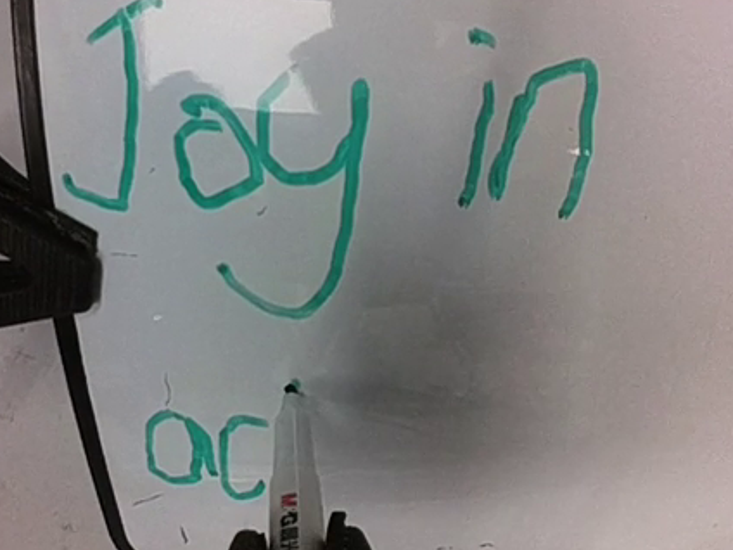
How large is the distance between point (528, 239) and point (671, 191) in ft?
0.116

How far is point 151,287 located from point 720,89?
138 millimetres

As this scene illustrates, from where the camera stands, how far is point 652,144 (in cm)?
11.7

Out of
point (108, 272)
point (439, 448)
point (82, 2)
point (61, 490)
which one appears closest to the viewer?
point (82, 2)

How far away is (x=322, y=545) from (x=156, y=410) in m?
0.077

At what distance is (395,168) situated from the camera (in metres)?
0.121

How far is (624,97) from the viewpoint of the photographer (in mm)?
112

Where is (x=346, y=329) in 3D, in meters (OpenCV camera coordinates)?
(-0.005, 0.013, 0.138)

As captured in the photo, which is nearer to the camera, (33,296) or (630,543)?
(33,296)

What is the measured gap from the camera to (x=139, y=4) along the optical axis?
10.5cm

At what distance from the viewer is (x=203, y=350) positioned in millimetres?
142

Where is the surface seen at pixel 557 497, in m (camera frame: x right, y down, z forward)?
(0.057, 0.065, 0.161)

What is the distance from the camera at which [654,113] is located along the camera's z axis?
0.373 ft

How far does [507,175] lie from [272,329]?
64mm

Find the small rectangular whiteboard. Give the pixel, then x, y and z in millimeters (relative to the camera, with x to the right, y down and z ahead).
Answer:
(654, 410), at (79, 37, 148)

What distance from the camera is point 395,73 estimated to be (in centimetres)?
11.2

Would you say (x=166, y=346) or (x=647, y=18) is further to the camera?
(x=166, y=346)

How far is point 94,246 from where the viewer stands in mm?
128

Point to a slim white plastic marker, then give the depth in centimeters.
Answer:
(287, 488), 10.4 centimeters
